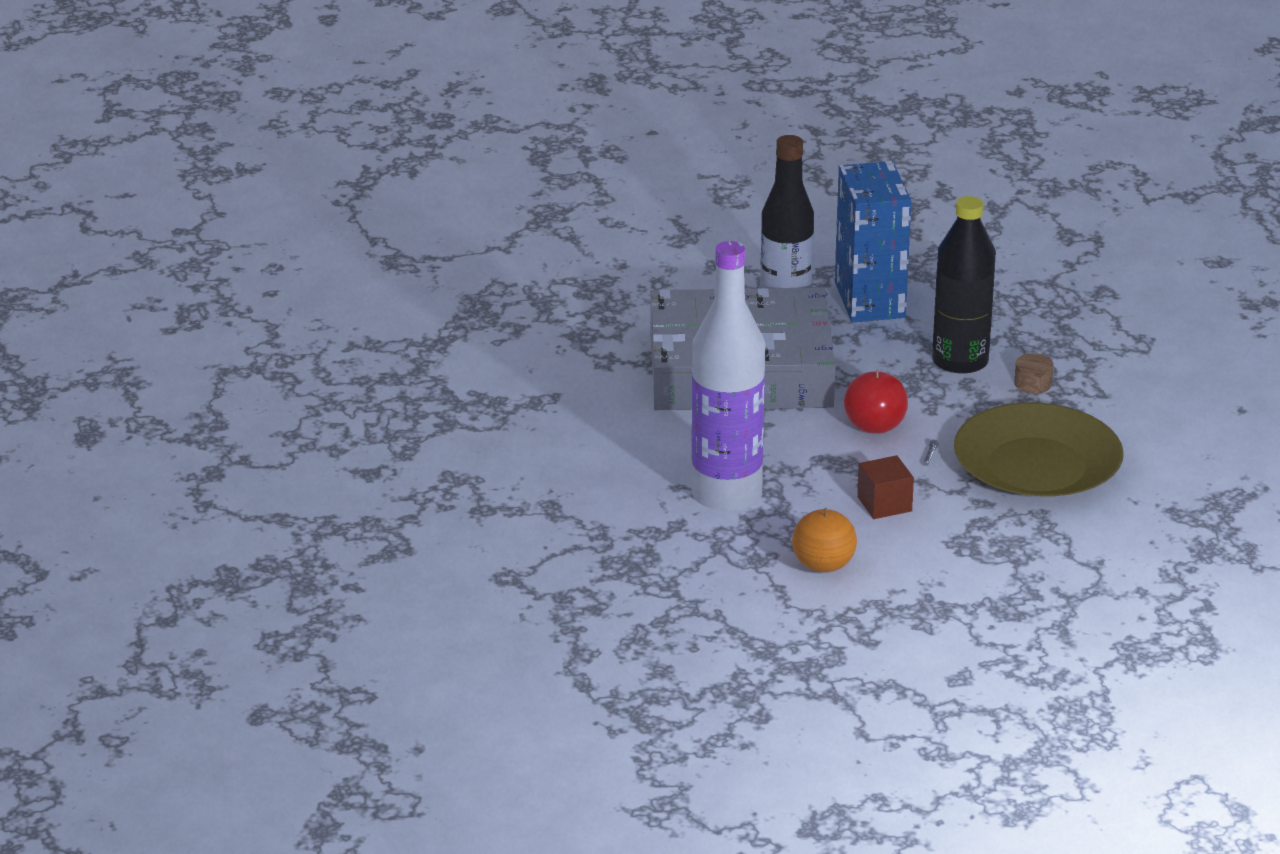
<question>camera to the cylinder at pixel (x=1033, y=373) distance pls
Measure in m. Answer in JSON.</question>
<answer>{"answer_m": 3.68}</answer>
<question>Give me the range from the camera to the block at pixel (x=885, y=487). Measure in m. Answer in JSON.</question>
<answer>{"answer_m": 3.47}</answer>
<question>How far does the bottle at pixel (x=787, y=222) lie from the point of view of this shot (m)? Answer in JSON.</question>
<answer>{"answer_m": 3.73}</answer>
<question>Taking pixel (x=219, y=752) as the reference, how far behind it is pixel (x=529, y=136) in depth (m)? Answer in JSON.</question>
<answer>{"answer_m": 1.03}</answer>
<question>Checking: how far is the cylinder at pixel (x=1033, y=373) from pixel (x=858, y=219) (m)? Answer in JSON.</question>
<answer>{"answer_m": 0.27}</answer>
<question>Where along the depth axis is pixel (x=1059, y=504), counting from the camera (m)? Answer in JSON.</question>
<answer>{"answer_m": 3.51}</answer>
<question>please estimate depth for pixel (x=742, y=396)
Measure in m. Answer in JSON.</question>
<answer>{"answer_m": 3.43}</answer>
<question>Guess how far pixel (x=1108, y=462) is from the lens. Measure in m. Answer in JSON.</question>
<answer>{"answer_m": 3.55}</answer>
